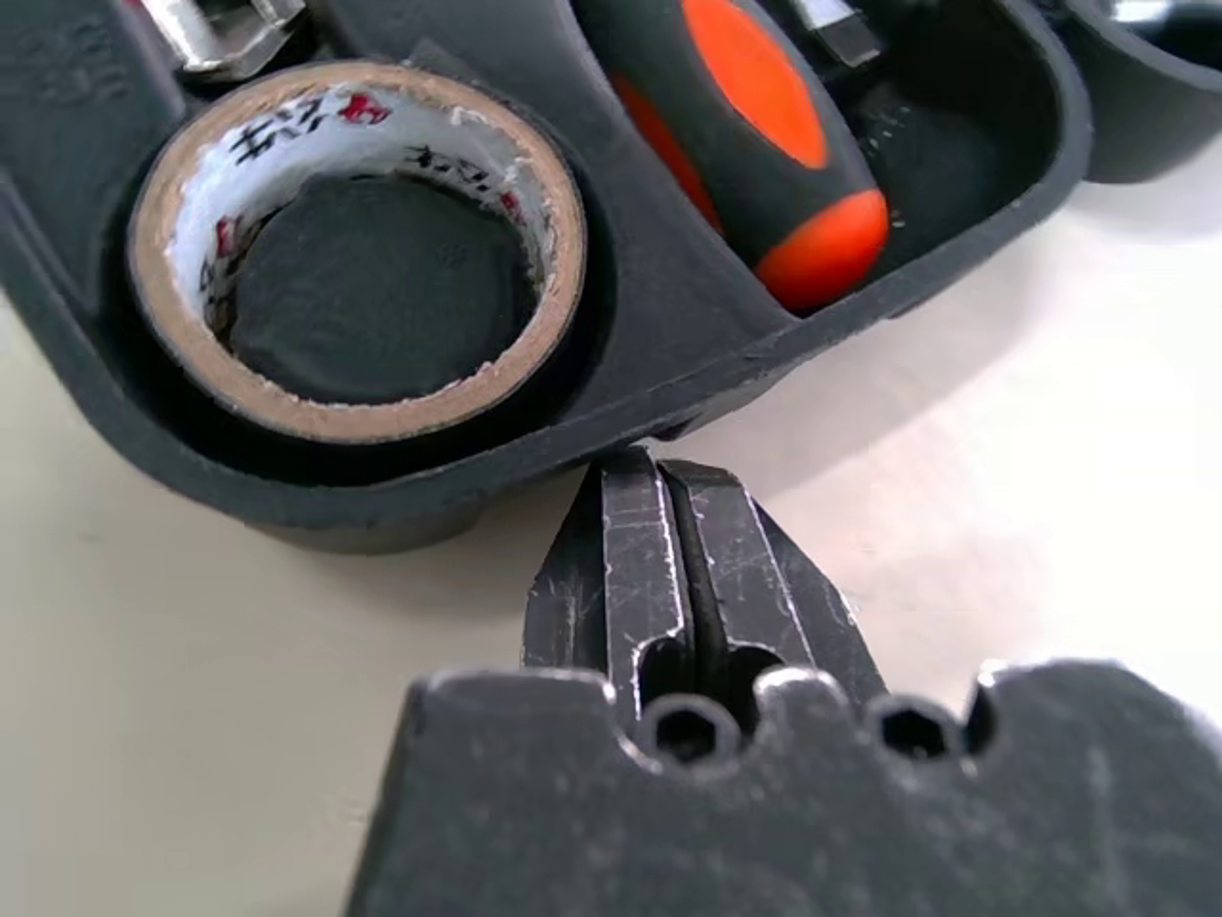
1. What's the grasp width for the tape roll seen at column 358, row 119?
A) 21.9 cm B) 13.8 cm C) 8.6 cm D) 5.4 cm
D)
